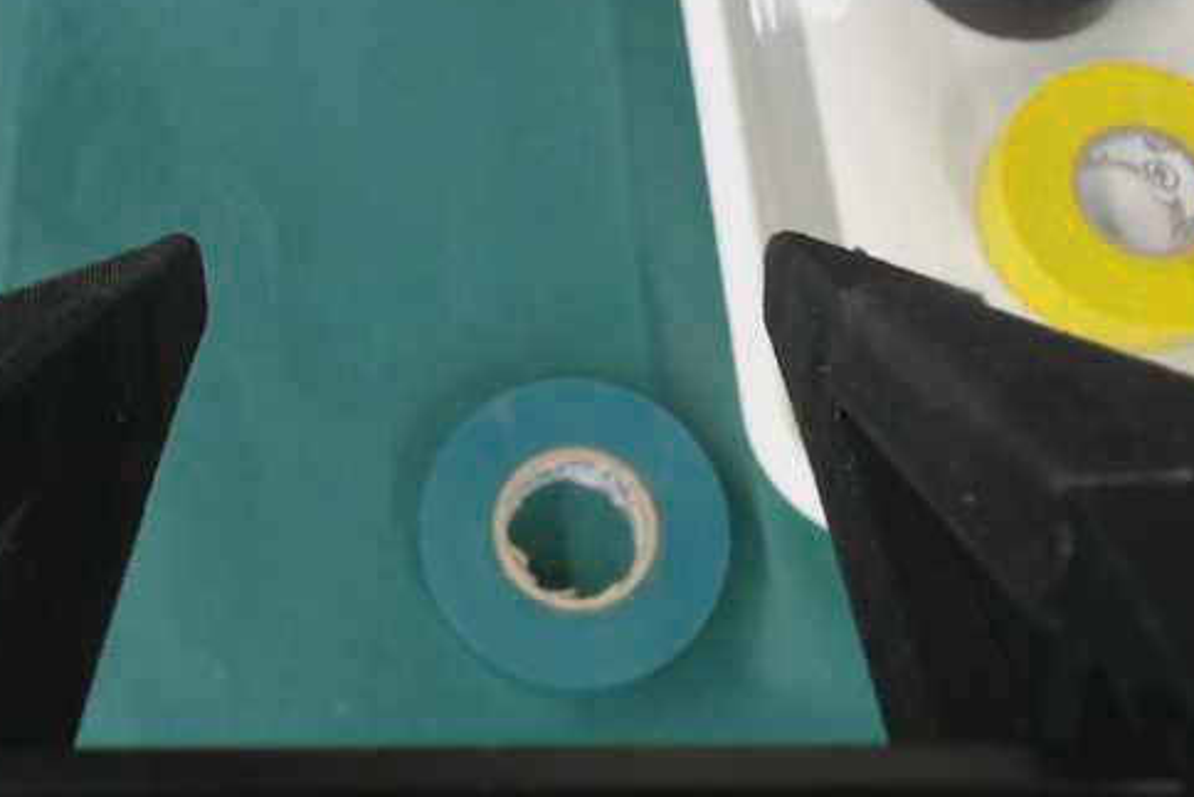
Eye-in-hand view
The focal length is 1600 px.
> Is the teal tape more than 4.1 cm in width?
Yep
